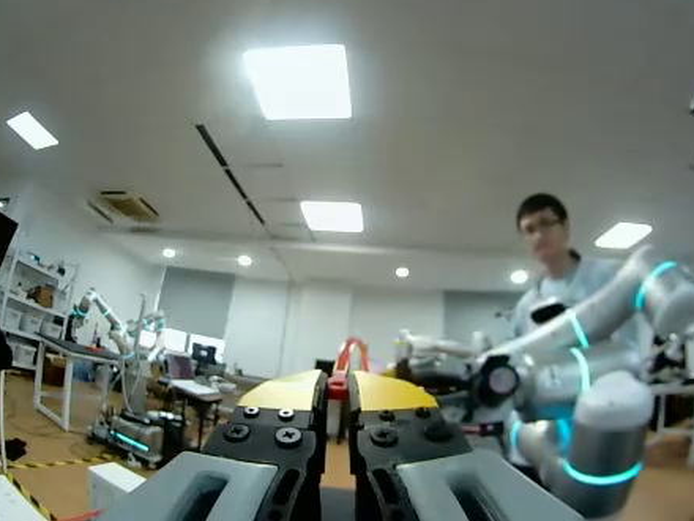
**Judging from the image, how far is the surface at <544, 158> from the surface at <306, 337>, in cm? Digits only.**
379.1

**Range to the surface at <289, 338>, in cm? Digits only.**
472.0

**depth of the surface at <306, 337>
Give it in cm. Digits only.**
472.1

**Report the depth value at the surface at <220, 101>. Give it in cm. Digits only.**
197.9

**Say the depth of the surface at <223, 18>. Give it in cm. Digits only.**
134.3

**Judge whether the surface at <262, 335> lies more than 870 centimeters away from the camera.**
no

